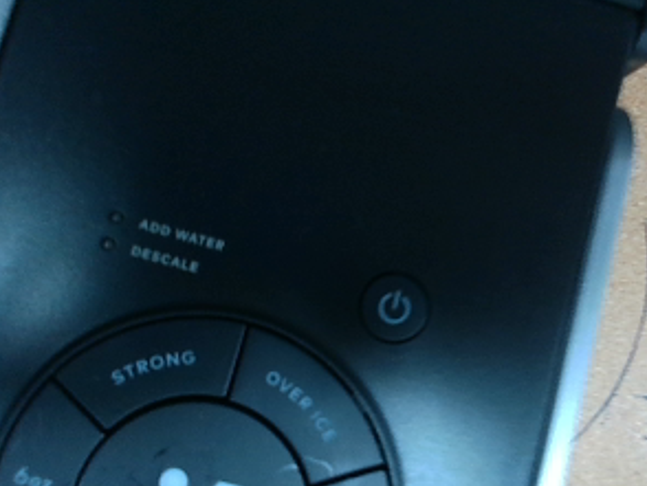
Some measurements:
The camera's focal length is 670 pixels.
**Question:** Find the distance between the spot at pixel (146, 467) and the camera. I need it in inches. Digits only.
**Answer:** 4.4

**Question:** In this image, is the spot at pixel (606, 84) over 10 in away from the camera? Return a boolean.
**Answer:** false

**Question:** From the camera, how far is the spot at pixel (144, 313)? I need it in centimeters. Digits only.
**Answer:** 11.5

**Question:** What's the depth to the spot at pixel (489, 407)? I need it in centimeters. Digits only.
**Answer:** 11.6

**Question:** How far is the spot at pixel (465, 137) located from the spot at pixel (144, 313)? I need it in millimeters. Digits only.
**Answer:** 64

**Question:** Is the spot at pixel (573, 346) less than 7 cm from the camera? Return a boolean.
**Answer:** false

